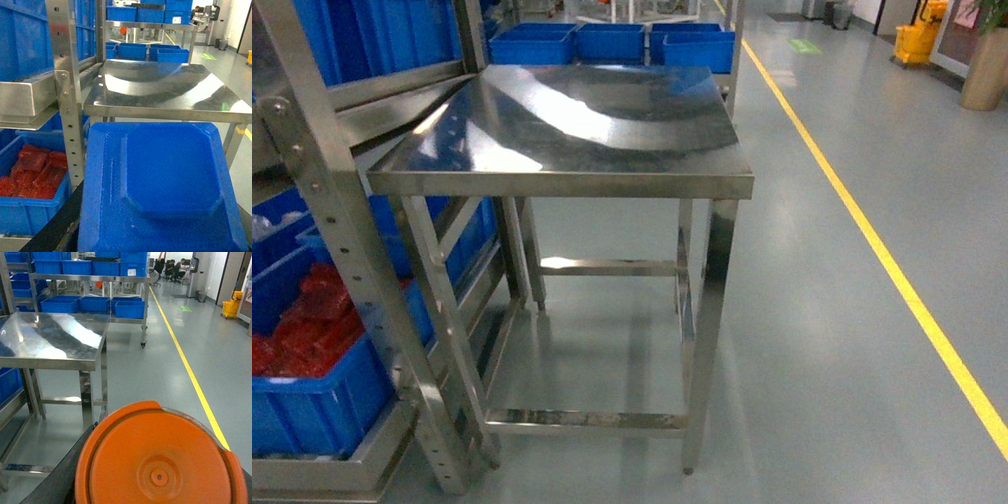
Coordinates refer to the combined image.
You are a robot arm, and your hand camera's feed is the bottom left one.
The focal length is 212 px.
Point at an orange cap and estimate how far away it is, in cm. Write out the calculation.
Pixel: (160, 459)
Edge pixels: (81, 452), (232, 452)
Size in pixels = 232 - 81 = 151 px
Physical size: about 4.8 cm
Depth = focal length * physical size / size in pixels = 212 * 4.8 / 151 = 6.7 cm
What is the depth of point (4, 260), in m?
1.063
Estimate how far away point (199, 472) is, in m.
0.067
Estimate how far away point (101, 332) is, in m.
0.934
